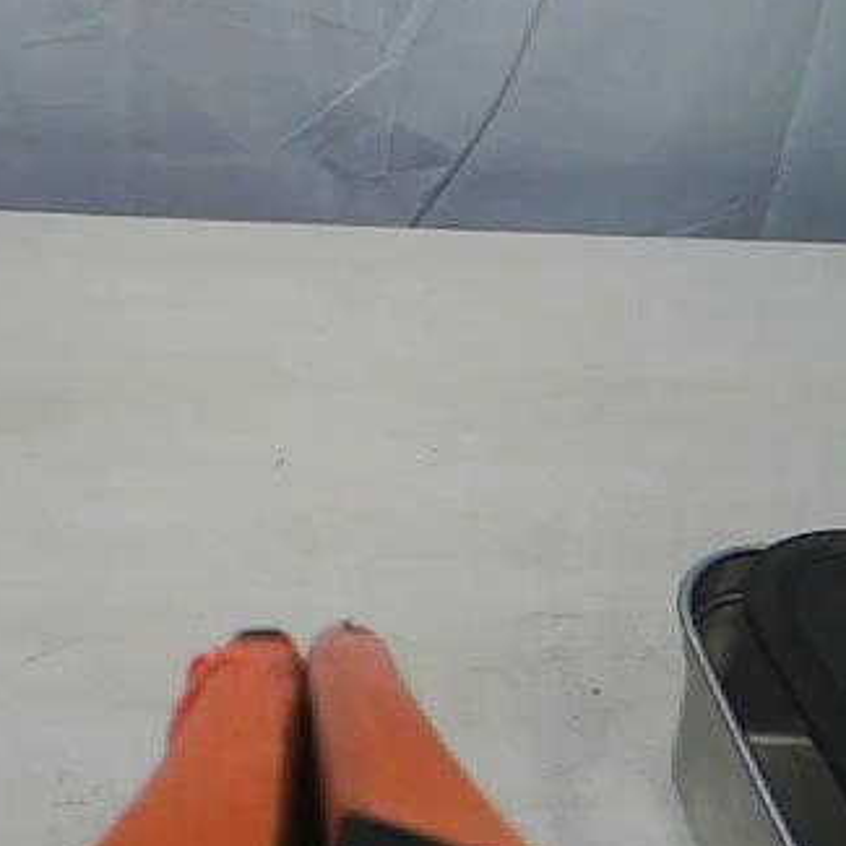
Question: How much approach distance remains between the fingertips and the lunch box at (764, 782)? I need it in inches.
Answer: 5.5 inches

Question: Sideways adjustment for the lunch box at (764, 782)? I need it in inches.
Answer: Right: 4.1 inches

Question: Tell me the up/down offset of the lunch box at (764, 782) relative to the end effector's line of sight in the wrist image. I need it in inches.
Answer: Down: 4.4 inches

